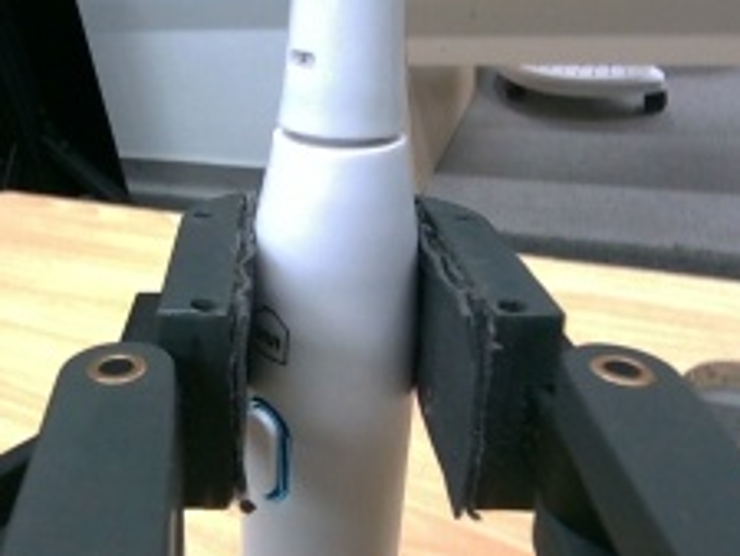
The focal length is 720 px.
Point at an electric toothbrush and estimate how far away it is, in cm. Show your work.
Pixel: (333, 218)
Edge pixels: (257, 207), (412, 214)
Apparent size = sqrt((412 - 257)^2 + (214 - 207)^2) = 155 px
True size: about 2.0 cm
Depth = focal length * true size / apparent size = 720 * 2.0 / 155 = 9.3 cm
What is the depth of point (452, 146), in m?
1.683
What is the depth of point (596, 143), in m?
1.574
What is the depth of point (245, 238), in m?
0.094
